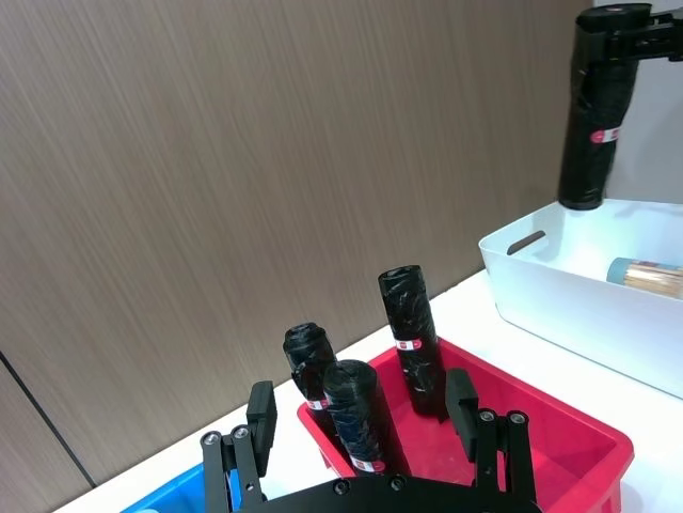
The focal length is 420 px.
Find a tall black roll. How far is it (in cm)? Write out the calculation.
Pixel: (359, 408)
Edges: (337, 430), (390, 411)
Apparent span = √((390 − 337)² + (430 − 411)²) = 56 px
Physical span ≈ 4.2 cm
Distance from the camera = focal length × physical span ÷ apparent span = 420 × 4.2 ÷ 56 = 31.5 cm
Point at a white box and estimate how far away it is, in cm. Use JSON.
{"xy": [553, 293], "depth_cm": 46.8}
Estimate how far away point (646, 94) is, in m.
0.74
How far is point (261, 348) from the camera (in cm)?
58.6
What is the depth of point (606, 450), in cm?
30.9
